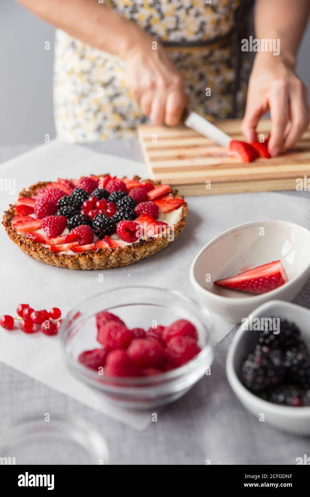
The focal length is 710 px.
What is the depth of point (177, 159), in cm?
104.7
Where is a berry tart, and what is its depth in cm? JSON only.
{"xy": [95, 221], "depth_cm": 82.3}
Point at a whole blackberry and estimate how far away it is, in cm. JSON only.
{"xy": [262, 370], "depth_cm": 57.9}
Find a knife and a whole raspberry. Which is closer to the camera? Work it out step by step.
Knife: pixel (206, 128), depth: about 108.7 cm
Whole raspberry: pixel (146, 353), depth: about 59.7 cm
Compare the depths: 59.7 < 108.7
Closer: whole raspberry
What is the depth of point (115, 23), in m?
1.096
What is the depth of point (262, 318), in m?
0.627
